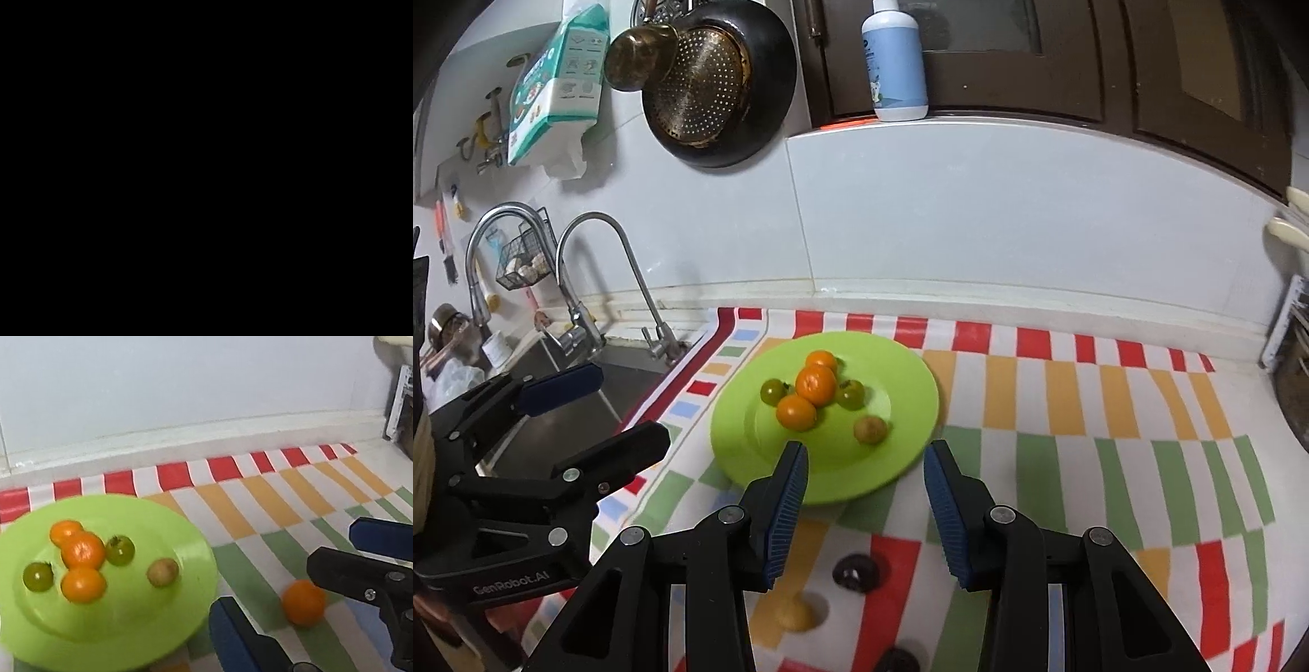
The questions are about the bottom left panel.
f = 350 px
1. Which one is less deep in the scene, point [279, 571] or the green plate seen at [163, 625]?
Between point [279, 571] and the green plate seen at [163, 625], the lens is nearest to the green plate seen at [163, 625].
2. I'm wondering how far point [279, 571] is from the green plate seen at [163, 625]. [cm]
The vector from the green plate seen at [163, 625] to point [279, 571] has a length of 13.8 cm.
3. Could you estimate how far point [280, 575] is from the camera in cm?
The distance between the lens and point [280, 575] is 34.5 cm.
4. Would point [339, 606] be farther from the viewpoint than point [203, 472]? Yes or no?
No
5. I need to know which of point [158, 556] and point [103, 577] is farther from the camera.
When point [158, 556] and point [103, 577] are compared by camera distance, the farther is point [158, 556].
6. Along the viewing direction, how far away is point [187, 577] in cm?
From the viewpoint of this photo, point [187, 577] is 31.1 cm away.
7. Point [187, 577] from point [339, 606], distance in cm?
The vector from point [187, 577] to point [339, 606] has a length of 15.5 cm.
